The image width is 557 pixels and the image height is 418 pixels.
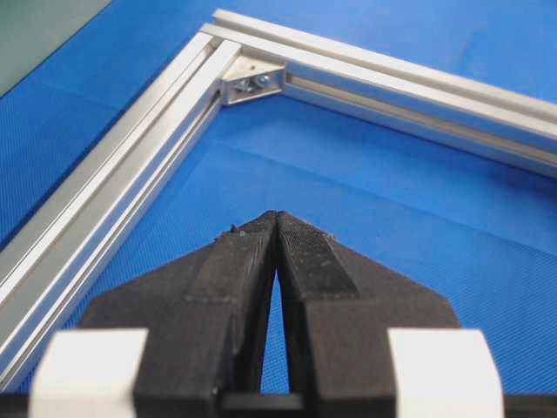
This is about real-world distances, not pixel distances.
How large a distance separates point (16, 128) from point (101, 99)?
0.163 feet

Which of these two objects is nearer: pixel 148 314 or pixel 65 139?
pixel 148 314

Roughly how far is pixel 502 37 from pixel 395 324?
1.225ft

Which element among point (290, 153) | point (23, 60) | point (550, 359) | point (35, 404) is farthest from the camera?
point (23, 60)

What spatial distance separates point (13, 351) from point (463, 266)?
0.20 metres

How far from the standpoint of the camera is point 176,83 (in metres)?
0.31

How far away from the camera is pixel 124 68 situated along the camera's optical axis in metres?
0.35

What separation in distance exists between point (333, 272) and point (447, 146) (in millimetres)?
245

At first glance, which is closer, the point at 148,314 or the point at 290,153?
the point at 148,314

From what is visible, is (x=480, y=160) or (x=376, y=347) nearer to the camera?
(x=376, y=347)

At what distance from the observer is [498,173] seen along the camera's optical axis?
30.0 centimetres

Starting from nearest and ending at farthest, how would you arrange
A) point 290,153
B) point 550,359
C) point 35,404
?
point 35,404, point 550,359, point 290,153

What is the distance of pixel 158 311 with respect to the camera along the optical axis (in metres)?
0.07

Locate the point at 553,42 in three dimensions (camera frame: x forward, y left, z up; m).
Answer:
(0.384, -0.199, 0.114)

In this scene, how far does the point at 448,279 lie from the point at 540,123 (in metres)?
0.10

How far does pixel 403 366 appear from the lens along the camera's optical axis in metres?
0.06

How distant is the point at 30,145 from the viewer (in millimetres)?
299

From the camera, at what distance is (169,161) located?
11.27 inches

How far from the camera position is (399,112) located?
31.0 centimetres

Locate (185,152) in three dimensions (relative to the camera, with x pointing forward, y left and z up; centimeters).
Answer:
(29.7, 4.4, 2.8)

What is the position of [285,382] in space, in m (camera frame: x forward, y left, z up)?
(0.220, -0.006, -0.071)

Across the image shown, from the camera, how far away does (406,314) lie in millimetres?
70

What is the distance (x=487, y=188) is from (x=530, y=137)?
3.4cm
